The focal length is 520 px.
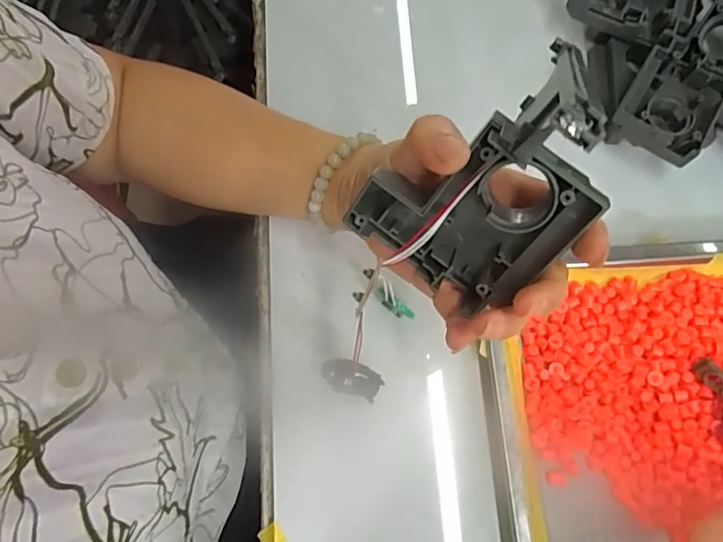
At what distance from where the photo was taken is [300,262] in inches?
13.67

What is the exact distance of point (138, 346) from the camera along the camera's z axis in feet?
0.876

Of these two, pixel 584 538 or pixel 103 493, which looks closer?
pixel 103 493

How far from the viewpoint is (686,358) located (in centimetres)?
31.5

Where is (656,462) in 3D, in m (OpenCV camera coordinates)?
(0.174, 0.113, 0.302)

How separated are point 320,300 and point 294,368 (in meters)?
0.046

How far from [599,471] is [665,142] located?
213 millimetres

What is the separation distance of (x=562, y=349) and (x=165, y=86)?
12.15 inches

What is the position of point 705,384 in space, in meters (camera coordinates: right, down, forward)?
(0.208, 0.069, 0.310)

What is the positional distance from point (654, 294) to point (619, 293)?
2.3 centimetres

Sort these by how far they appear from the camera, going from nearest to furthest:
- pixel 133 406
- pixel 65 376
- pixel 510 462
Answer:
1. pixel 65 376
2. pixel 133 406
3. pixel 510 462

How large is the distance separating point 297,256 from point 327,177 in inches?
2.87

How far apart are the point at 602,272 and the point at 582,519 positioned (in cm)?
15.1

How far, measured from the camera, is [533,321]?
0.330 metres

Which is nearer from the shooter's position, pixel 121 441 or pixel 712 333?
pixel 121 441

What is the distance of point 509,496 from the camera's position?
0.949 ft

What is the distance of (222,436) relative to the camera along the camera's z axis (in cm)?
33.3

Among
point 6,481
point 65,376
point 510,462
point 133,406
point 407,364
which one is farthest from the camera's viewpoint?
point 407,364

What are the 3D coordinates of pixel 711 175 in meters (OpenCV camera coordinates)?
(0.256, -0.070, 0.374)

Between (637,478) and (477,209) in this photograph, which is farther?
(637,478)

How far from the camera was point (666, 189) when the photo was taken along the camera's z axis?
1.216 feet

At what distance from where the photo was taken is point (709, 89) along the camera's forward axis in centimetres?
35.6

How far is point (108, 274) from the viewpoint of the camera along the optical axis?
0.261 meters
